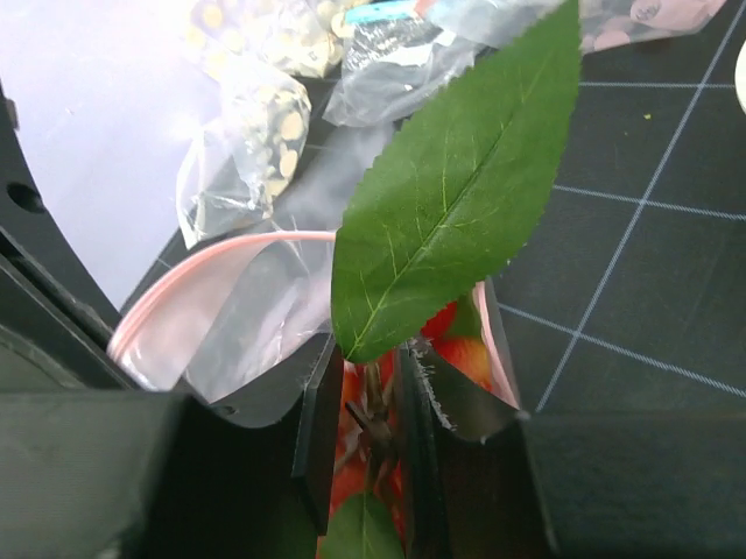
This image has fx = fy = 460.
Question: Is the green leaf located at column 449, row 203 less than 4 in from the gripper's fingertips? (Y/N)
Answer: Y.

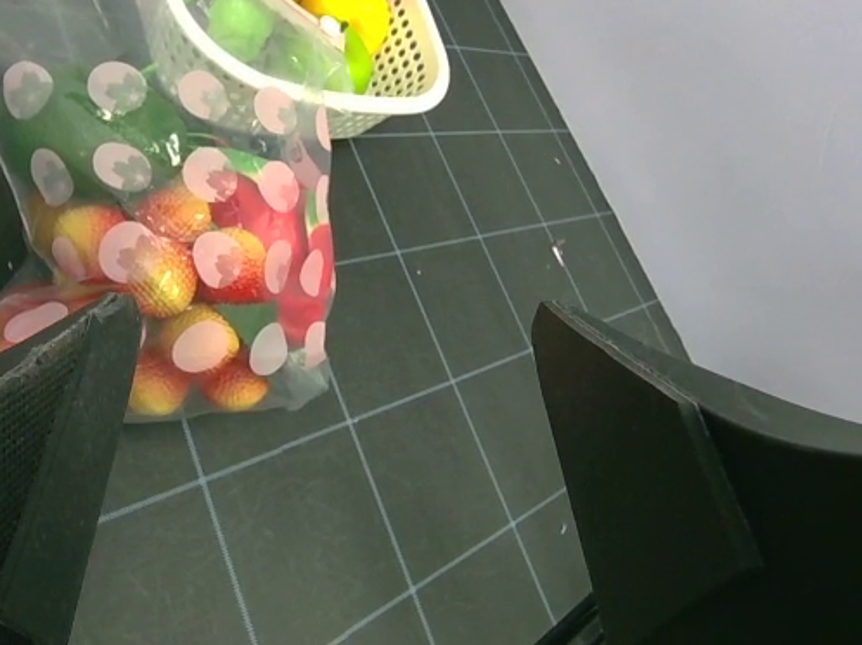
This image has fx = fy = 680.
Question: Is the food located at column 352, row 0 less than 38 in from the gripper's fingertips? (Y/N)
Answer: Y.

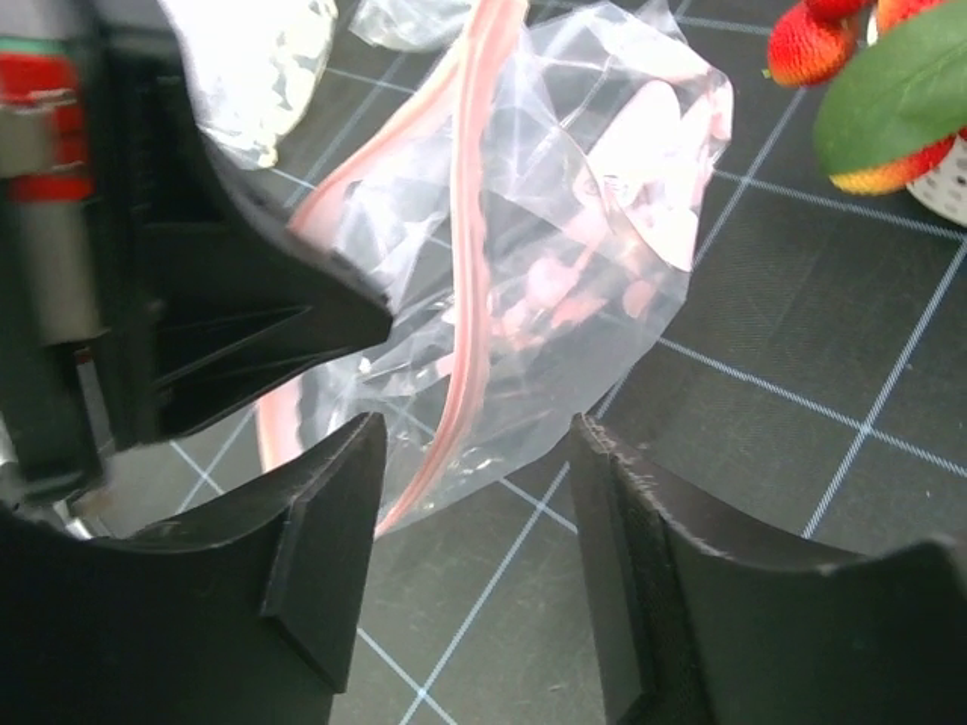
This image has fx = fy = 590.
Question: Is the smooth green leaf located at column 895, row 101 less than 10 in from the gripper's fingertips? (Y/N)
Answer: Y.

